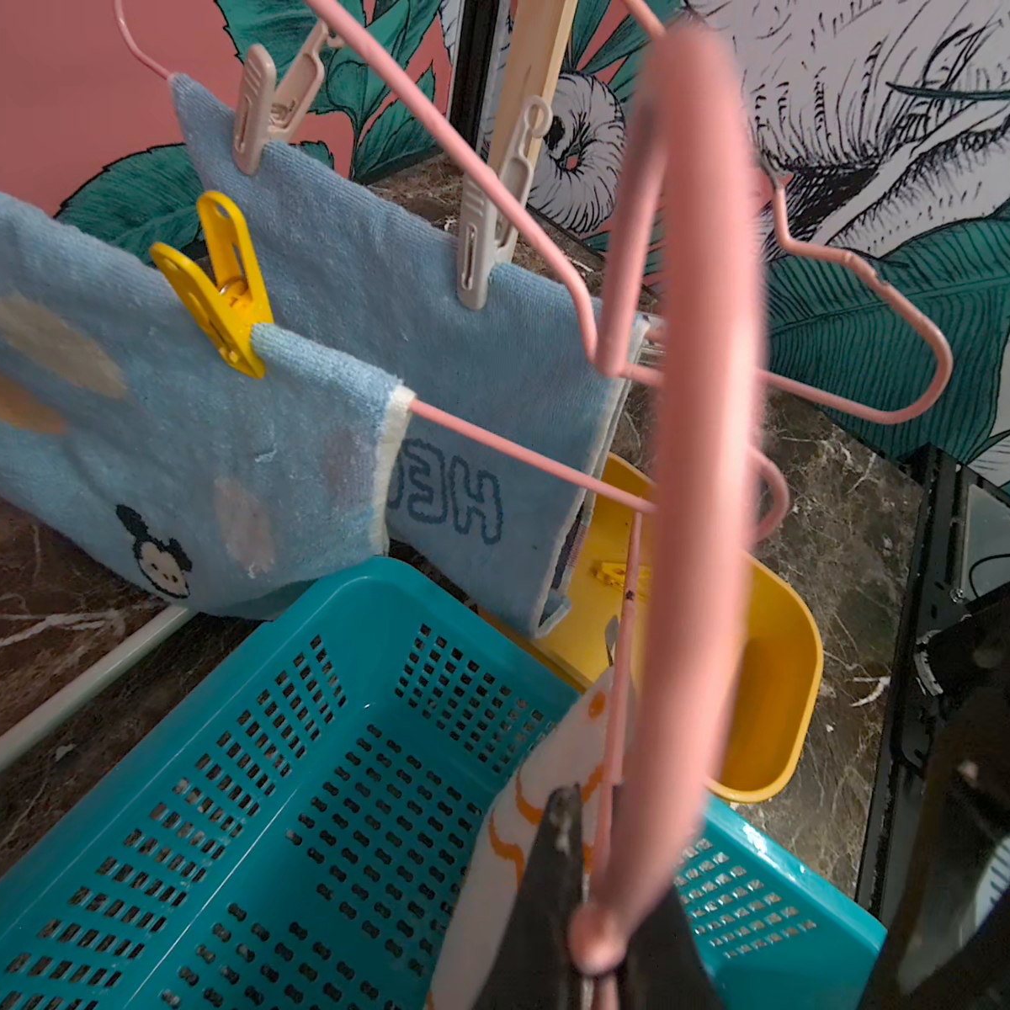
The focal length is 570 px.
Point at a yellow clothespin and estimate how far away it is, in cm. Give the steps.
Location: (225, 306)
Edges: (191, 314), (258, 267)
Apparent size = sqrt((258 - 191)^2 + (314 - 267)^2) = 82 px
Actual size: about 2.3 cm
Depth = focal length * actual size / apparent size = 570 * 2.3 / 82 = 16.0 cm
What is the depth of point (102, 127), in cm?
42.6
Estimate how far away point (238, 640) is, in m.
0.350
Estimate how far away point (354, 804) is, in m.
0.324
